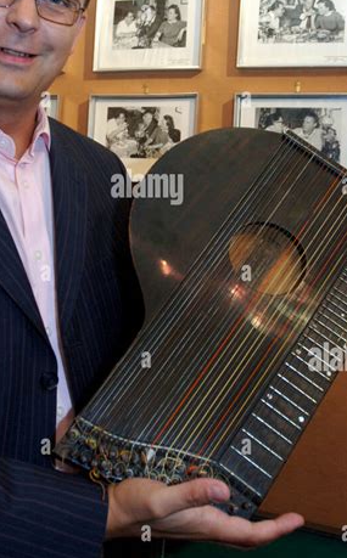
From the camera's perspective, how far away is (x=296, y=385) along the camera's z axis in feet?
3.24

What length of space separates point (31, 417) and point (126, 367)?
0.27 meters

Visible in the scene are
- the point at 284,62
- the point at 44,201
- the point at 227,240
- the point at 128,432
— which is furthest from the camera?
the point at 284,62

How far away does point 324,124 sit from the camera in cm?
206

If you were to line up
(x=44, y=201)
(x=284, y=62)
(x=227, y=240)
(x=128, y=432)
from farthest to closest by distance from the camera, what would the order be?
(x=284, y=62) → (x=44, y=201) → (x=227, y=240) → (x=128, y=432)

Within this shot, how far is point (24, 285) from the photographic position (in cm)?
119

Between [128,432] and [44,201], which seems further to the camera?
[44,201]

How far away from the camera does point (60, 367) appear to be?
1294 mm

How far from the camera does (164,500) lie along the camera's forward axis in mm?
860

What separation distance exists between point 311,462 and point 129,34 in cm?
140

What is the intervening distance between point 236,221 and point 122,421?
0.40 meters

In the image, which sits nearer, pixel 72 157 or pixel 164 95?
pixel 72 157

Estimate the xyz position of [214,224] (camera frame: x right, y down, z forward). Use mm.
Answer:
(67, -90, 1192)

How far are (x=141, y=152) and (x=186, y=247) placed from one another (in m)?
1.16

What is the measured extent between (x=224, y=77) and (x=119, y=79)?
349 millimetres

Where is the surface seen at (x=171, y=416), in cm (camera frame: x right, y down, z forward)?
(0, 18, 96)

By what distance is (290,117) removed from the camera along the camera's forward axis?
2.09m

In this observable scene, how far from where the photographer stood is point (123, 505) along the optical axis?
3.05 feet

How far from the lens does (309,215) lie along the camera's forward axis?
4.08ft

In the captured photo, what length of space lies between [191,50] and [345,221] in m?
1.14

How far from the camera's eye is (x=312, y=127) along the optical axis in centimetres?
207

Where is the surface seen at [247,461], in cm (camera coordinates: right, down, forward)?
(9, 22, 90)
